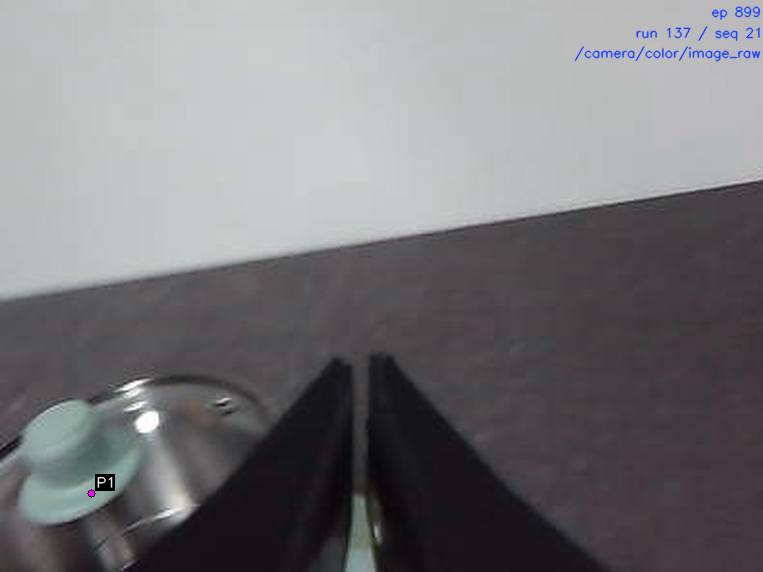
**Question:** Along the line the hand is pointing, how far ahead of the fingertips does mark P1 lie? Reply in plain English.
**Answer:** That'd be 0.162 m.

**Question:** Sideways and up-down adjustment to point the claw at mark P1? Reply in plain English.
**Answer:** Translate 0.100 m to the left and 0.159 m down.

